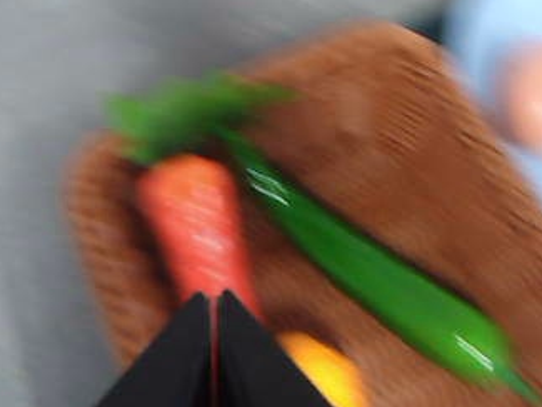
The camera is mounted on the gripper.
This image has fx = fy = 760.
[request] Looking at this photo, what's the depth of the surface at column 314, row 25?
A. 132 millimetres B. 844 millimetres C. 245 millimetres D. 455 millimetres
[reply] D
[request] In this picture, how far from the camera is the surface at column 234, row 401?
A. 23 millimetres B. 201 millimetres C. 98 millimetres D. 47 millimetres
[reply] C
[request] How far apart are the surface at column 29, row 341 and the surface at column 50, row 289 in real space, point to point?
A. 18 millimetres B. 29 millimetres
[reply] B
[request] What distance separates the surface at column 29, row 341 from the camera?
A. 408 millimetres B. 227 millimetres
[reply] A
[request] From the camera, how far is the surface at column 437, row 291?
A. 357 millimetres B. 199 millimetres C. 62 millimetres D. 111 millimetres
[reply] A
